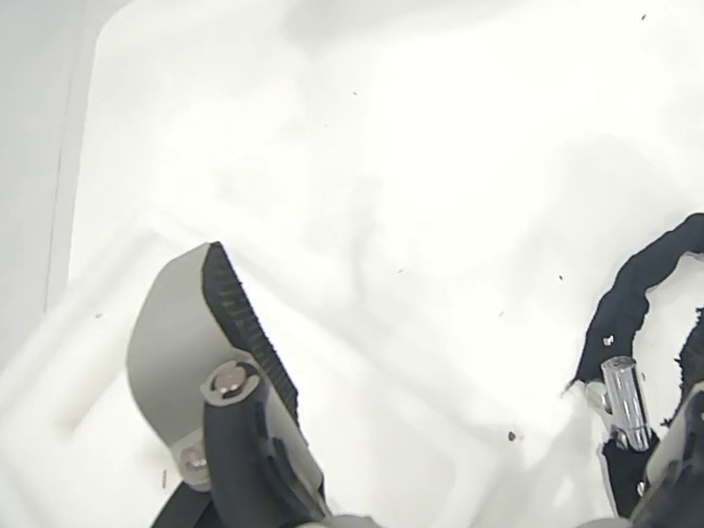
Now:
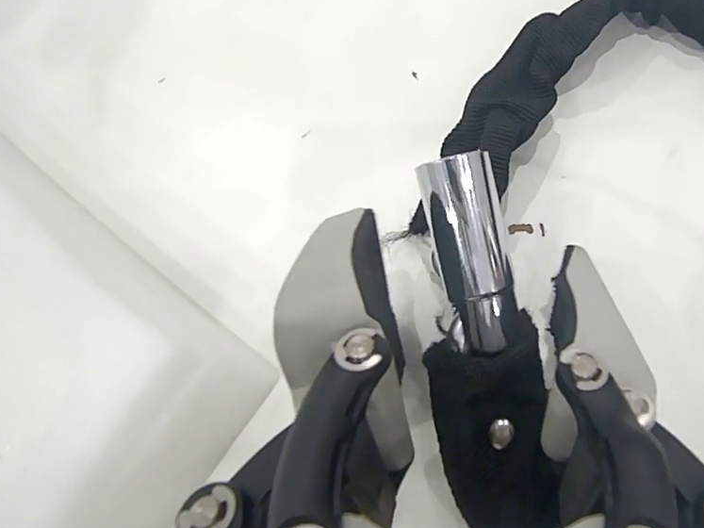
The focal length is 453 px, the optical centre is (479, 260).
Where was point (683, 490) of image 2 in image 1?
on the gripper
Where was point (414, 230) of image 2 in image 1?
[579, 378]
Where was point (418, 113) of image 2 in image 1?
[566, 303]
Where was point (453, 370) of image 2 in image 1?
[620, 458]
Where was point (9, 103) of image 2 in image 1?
[285, 275]
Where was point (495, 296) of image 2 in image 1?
[640, 428]
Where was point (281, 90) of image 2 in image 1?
[479, 283]
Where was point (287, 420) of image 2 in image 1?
[518, 483]
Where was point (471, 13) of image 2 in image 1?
[589, 235]
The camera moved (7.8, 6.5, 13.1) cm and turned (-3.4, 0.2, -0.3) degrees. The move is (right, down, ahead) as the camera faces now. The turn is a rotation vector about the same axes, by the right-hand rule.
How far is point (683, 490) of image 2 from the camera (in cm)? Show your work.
Same point in image 1: it moves with the camera, so can't triangulate
Depth by eye ≈ 7.5 cm
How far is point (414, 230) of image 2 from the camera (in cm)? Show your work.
Same point in image 1: (579, 378)
Lens distortion: small
Corrected for the turn = (579, 378) rotated by (3.4, -0.2, 0.3) degrees = (575, 350)
Shift in x = 575 - 414 = 161 px
Pixels from centre = 575 - 479 = 96 px
Depth = (focal length · move right - pixels from centre · move ahead) / shift = (453 · 7.8 - 96 · 13.1) / 161 = (3533.4 - 1257.6) / 161 = 2275.8 / 161 = 14.1 cm
